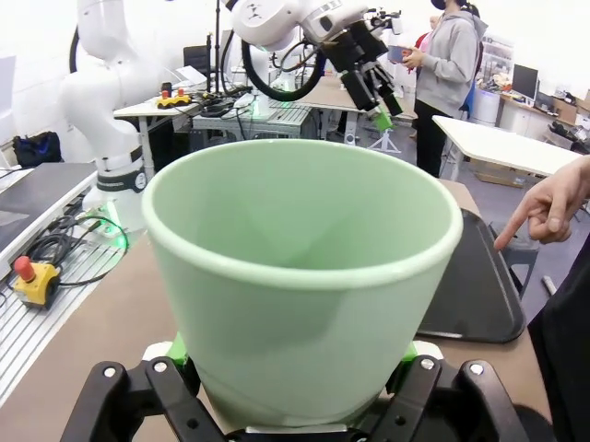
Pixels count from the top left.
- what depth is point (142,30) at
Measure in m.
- 2.943m
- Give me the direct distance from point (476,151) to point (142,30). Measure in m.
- 3.539m
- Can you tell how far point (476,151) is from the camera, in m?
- 1.072m
